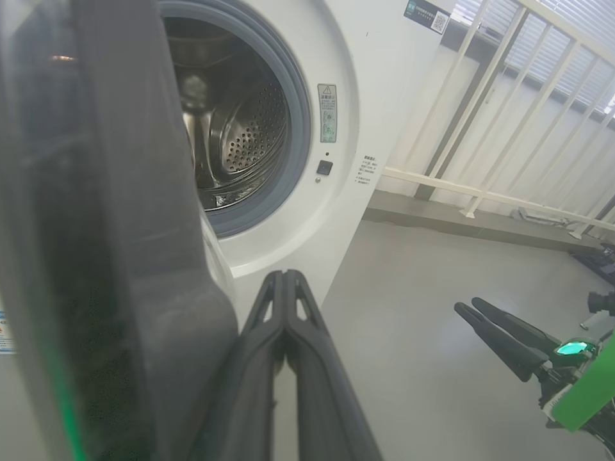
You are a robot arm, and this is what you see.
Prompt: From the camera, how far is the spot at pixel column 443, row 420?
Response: 0.731 metres.

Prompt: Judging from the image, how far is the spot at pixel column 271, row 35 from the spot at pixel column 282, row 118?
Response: 0.108 metres.

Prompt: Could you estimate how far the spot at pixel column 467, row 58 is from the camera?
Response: 1.233 metres.

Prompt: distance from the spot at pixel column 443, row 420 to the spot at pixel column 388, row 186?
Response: 1.094 metres.

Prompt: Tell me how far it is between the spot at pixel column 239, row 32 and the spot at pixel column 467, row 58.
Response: 1.215 metres.

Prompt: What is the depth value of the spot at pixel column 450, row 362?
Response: 0.892 metres.

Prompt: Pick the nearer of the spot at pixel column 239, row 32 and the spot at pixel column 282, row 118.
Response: The spot at pixel column 239, row 32.

